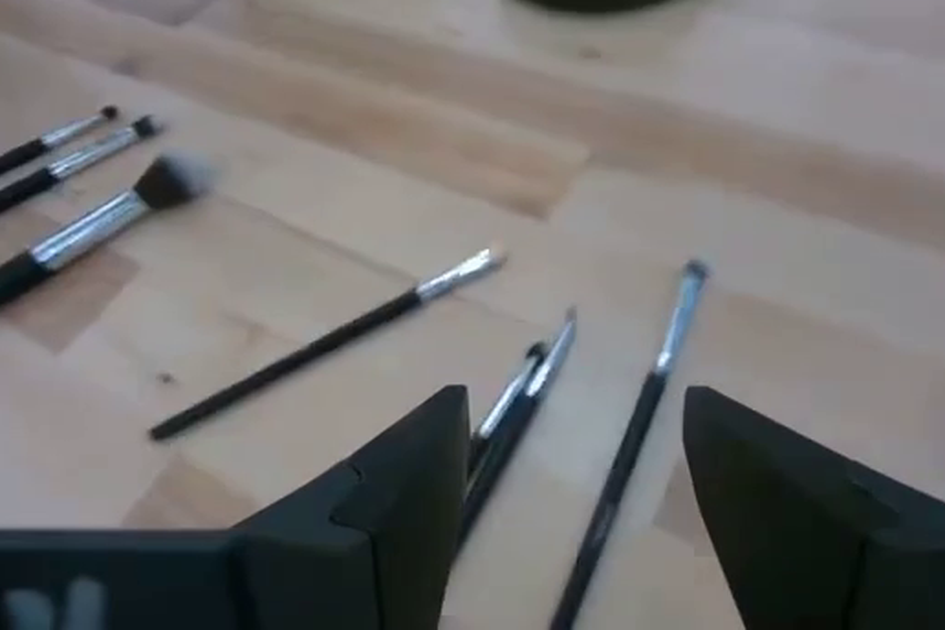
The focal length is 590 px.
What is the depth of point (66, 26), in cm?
35.7
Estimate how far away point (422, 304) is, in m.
0.22
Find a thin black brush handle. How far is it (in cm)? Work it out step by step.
Location: (405, 301)
Opposite edges: (153, 437), (418, 296)
Span in the image = sqrt((418 - 153)**2 + (437 - 296)**2) = 300 px
Actual span ~ 10.6 cm
Distance from the camera = focal length * actual span / span in the image = 590 * 10.6 / 300 = 20.8 cm
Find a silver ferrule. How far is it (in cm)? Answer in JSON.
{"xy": [72, 242], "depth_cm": 25.5}
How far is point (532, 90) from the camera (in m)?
0.28
